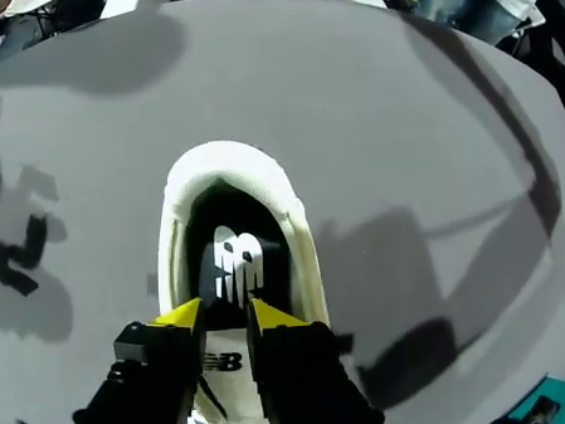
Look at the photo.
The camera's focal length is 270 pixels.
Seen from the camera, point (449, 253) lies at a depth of 222 millimetres.
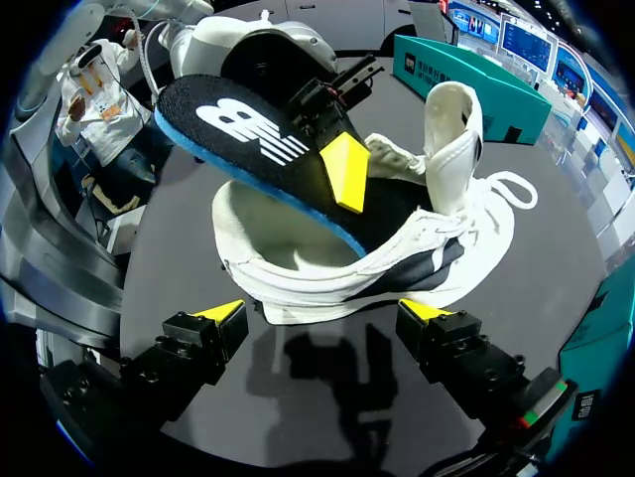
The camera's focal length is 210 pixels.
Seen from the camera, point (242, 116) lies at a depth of 80 millimetres.
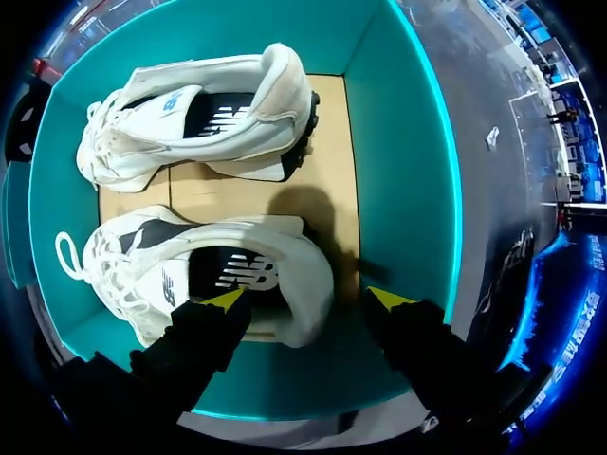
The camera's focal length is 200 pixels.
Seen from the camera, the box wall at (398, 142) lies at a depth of 125 millimetres.
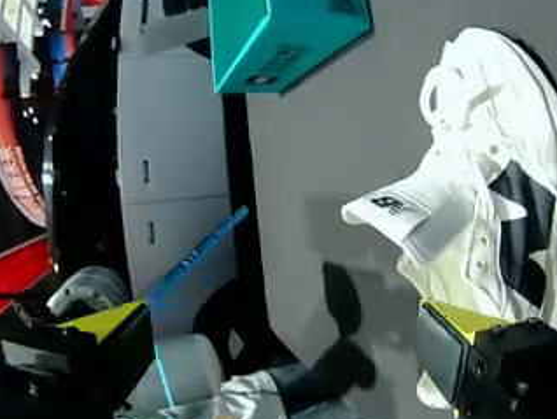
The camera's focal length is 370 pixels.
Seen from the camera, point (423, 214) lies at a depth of 191 millimetres.
